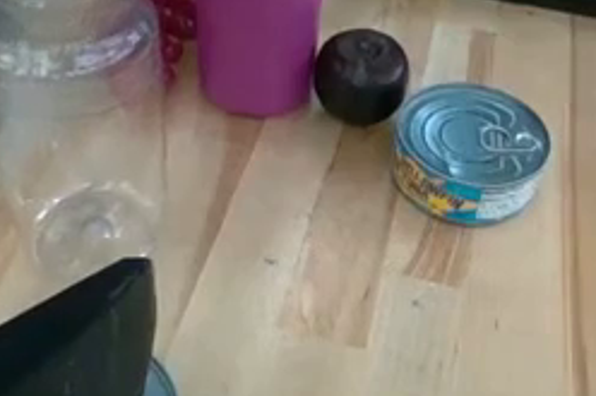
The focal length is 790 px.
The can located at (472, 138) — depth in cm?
Close to 42.4 centimeters.
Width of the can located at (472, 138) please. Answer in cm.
My estimate is 8.2 centimeters.
